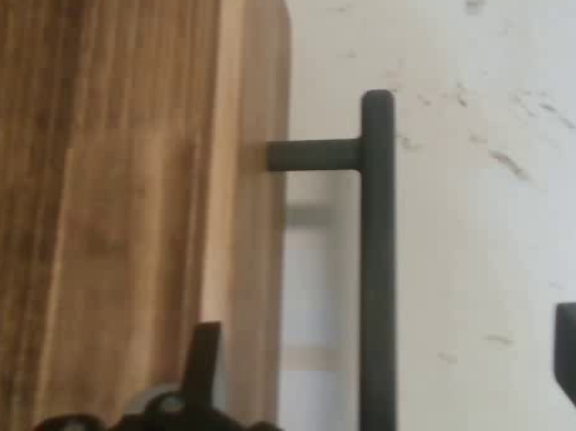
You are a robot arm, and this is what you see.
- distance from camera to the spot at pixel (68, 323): 0.25 meters.
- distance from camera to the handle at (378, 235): 0.33 meters.
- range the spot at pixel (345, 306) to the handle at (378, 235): 0.06 meters.
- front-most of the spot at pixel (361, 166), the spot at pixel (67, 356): The spot at pixel (67, 356).
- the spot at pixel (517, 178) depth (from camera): 0.37 meters.
